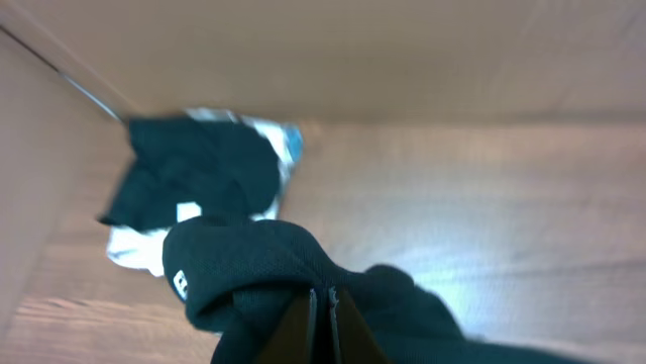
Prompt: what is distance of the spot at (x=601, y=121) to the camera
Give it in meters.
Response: Roughly 0.601 m

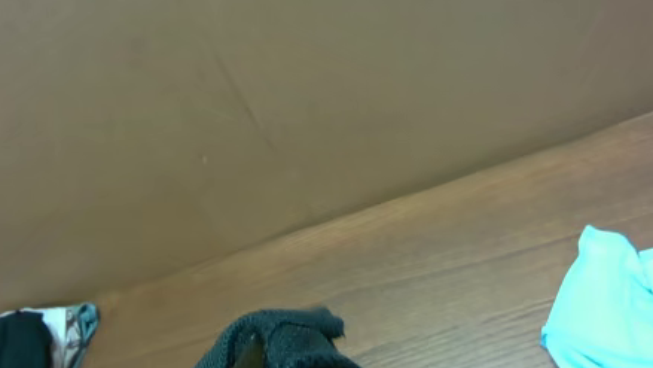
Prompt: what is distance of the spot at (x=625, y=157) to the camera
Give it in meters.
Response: Roughly 0.769 m

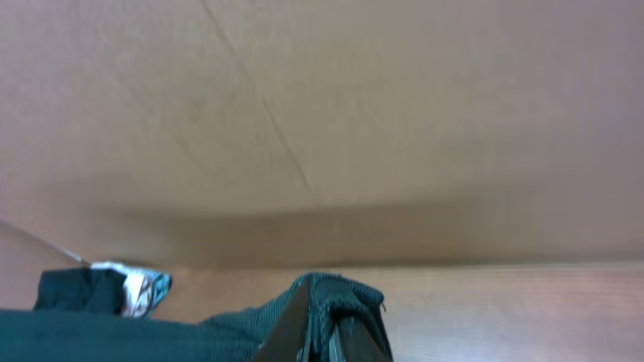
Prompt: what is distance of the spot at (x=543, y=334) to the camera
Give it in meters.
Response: Roughly 0.492 m

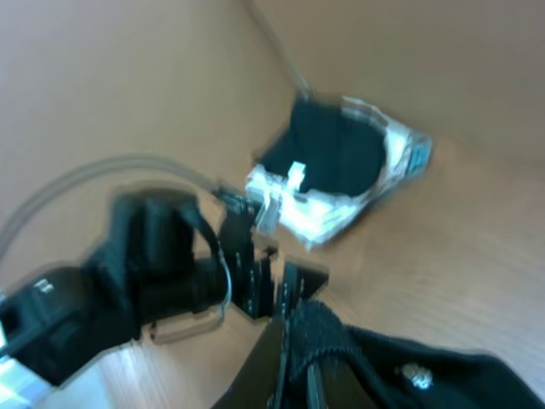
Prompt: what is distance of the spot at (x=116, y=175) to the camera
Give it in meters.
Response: Roughly 0.822 m

